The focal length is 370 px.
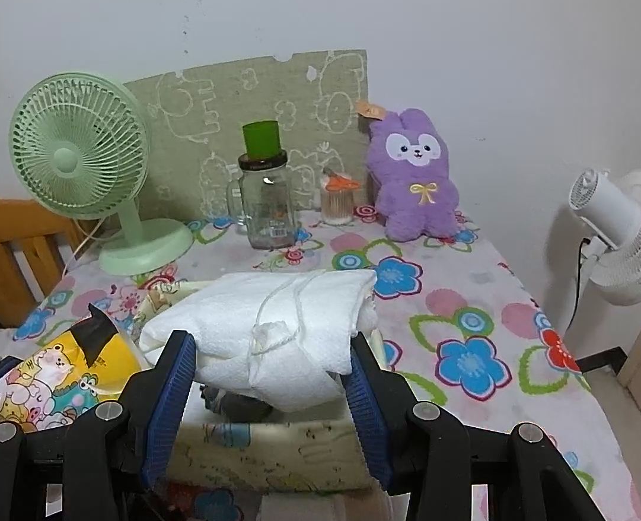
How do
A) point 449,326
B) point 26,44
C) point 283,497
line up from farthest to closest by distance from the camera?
point 26,44 → point 449,326 → point 283,497

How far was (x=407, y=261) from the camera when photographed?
1.644 ft

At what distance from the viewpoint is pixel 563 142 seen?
632mm

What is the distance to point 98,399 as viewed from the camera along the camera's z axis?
0.099m

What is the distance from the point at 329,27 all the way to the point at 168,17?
274mm

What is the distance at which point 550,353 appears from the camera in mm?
330

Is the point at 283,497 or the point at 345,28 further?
the point at 345,28

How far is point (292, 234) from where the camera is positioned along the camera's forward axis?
1.812 feet

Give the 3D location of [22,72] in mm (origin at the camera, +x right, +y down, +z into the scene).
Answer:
(-575, -378, 469)

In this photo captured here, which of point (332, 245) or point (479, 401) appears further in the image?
point (332, 245)

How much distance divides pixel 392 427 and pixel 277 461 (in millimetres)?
160

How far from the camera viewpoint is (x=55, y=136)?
1.142 feet

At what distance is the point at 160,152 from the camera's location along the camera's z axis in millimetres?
604

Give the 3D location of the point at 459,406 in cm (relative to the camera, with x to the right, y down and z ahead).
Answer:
(13.0, 13.1, 29.7)

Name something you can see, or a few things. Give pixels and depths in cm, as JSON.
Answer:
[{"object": "open yellow fabric box", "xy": [270, 453], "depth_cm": 19.7}, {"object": "folded white towel", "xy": [282, 323], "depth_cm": 10.4}]

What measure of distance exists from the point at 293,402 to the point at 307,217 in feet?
1.824

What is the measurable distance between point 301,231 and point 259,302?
0.489 m

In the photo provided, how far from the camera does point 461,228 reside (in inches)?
22.51
